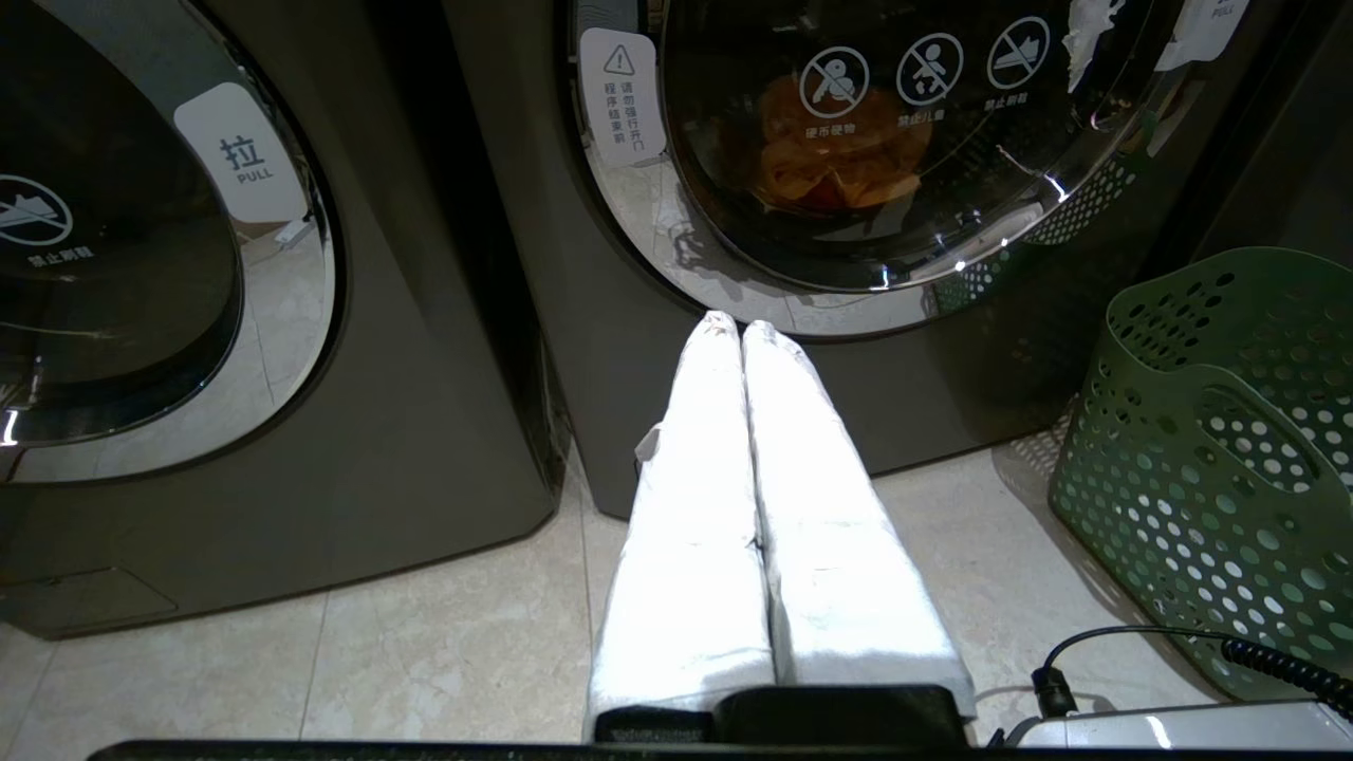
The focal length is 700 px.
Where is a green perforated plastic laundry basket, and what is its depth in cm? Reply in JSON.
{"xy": [1205, 471], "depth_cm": 61.4}
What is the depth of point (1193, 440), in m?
0.612
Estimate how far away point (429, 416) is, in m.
0.717
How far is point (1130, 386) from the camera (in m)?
0.659
